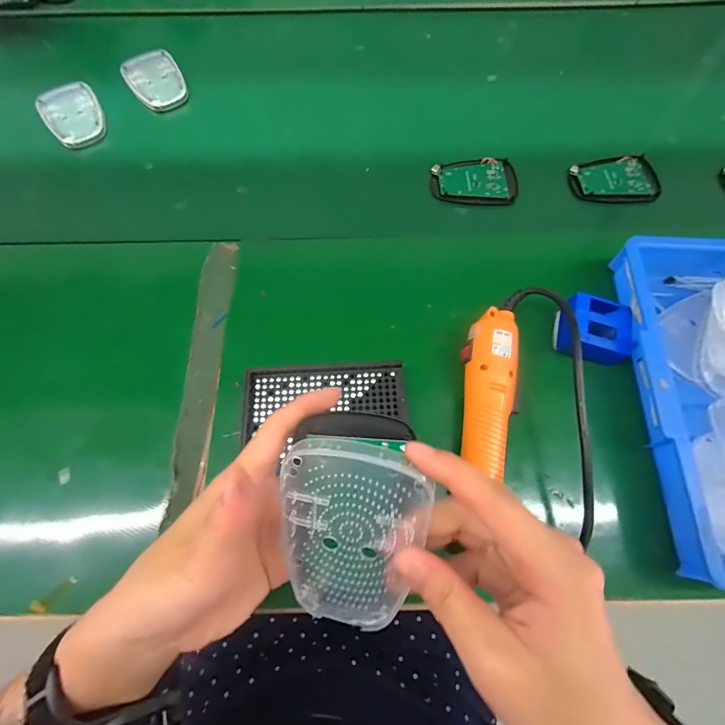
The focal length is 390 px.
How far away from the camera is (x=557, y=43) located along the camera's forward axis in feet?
1.703

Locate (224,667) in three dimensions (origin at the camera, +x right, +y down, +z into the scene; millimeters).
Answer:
(-134, 297, 394)

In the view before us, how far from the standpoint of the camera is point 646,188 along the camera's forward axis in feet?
1.437

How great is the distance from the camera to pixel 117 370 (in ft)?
2.444

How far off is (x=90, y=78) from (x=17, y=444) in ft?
2.000

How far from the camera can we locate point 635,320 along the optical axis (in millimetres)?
344

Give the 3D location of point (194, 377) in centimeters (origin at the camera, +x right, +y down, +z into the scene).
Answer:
(-15.7, 1.3, 36.7)

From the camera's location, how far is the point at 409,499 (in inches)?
6.59

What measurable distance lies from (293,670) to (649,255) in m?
0.504

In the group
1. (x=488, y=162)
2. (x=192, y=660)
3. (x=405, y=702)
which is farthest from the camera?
(x=488, y=162)

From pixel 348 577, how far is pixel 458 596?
0.186ft

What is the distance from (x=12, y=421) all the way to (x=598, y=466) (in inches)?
32.79

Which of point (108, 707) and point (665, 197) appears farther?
point (665, 197)

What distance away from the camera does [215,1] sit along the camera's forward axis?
588 millimetres

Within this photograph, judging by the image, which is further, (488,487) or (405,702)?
(405,702)

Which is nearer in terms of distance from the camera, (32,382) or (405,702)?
(405,702)

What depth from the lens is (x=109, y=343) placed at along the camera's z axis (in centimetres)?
71.7

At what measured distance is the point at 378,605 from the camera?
0.194m

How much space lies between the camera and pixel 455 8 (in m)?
0.549

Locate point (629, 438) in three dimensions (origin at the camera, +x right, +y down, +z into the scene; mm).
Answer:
(238, 67, 349)

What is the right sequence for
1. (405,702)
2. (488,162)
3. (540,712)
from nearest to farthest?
(540,712), (405,702), (488,162)

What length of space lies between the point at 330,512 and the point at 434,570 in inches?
1.98

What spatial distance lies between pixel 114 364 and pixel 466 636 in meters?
0.779
